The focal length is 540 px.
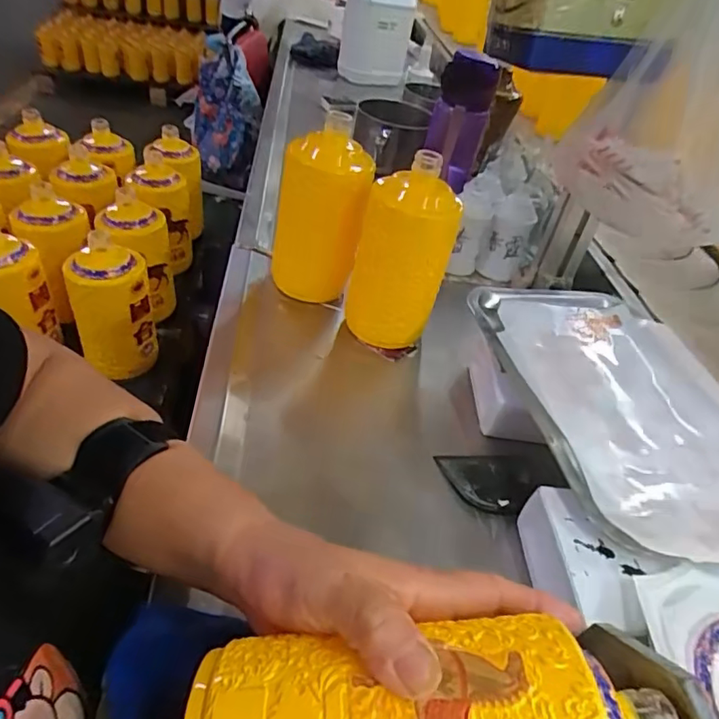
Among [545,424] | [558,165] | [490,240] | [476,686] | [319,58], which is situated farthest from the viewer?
[319,58]

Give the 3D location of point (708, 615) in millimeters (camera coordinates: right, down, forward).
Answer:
(217, 159, 339)

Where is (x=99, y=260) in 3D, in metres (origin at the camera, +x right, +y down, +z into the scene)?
(-0.288, -0.110, 0.602)

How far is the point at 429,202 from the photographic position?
0.474 metres

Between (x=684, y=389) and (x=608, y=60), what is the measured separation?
30.3 cm

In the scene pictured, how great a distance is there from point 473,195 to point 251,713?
1.990 ft

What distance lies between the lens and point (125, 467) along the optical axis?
30.1 cm

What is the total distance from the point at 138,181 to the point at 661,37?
0.658m

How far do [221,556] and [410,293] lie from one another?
1.133 ft

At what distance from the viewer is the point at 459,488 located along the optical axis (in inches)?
17.32

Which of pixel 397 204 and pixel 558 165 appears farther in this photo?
pixel 558 165

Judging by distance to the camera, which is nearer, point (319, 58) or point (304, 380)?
point (304, 380)

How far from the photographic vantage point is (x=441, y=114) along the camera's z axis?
2.299 feet

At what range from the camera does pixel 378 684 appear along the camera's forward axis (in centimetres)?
20.2

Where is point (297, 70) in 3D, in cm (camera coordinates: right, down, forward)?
(-15.1, -70.2, 132.0)

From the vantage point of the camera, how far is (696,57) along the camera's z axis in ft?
1.419

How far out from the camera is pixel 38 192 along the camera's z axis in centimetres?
68.1

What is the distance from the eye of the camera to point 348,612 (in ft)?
0.698

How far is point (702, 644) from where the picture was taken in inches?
12.72

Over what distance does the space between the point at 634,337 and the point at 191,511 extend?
1.555ft

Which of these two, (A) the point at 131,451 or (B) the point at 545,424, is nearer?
(A) the point at 131,451

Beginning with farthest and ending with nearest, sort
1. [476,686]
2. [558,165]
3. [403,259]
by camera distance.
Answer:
[558,165] → [403,259] → [476,686]

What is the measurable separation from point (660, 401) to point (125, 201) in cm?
66.5
